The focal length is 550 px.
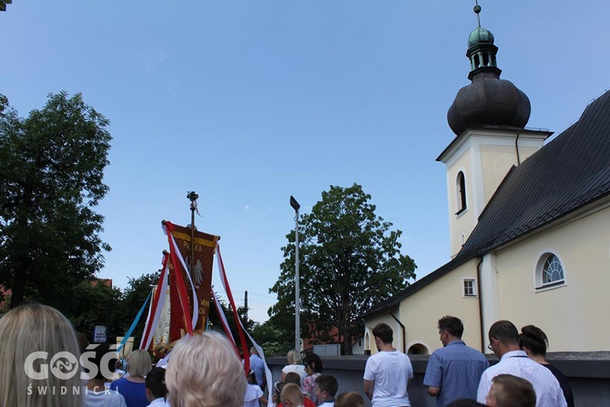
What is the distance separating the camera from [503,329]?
4352 mm

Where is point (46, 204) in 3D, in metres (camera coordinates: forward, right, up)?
(20.84, -9.73, -0.05)

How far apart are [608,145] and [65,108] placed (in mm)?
20730

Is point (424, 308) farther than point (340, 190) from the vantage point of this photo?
No

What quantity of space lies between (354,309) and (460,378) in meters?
31.2

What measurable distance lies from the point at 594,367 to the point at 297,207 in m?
13.1

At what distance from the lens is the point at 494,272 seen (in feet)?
72.2

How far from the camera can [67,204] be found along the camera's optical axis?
2086 cm

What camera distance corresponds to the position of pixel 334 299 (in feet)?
119

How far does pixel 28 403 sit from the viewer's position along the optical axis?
5.82 ft

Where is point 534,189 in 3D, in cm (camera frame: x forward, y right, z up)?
(2216, 920, 57)

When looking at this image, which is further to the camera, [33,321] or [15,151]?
[15,151]

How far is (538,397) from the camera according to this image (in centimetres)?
403

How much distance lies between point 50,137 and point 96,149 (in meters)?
1.84

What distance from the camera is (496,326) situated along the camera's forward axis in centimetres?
444

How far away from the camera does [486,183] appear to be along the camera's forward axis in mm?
27562

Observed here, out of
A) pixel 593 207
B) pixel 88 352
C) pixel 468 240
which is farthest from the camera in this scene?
pixel 468 240

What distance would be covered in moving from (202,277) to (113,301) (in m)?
36.5

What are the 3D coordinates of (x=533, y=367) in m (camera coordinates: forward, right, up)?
(4.09, 1.69, -1.21)

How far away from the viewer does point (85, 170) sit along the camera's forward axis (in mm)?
22516

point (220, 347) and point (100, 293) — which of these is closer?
point (220, 347)

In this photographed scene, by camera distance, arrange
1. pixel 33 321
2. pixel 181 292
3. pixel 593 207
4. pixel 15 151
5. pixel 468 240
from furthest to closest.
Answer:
pixel 468 240
pixel 15 151
pixel 593 207
pixel 181 292
pixel 33 321

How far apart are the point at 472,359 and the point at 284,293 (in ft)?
98.8
